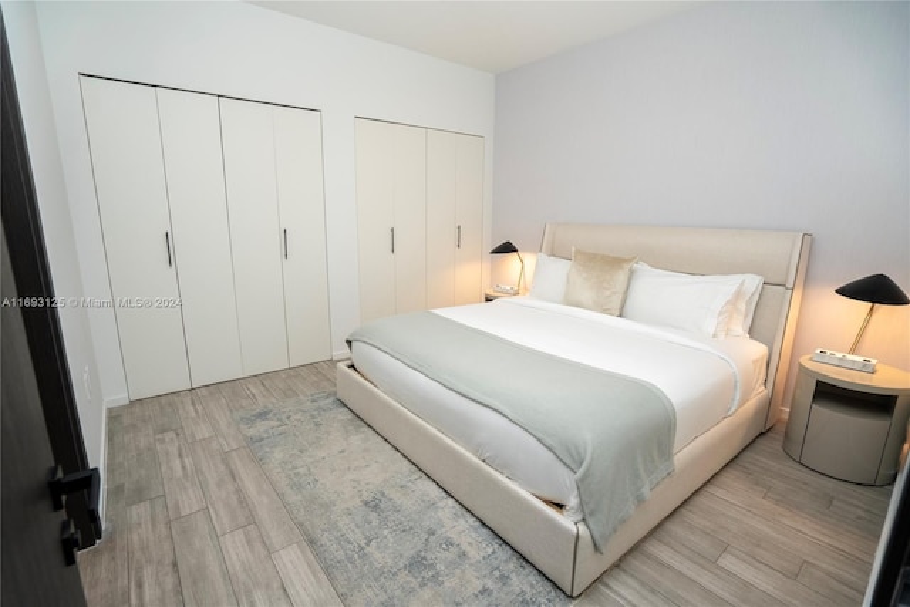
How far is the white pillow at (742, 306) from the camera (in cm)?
262.3
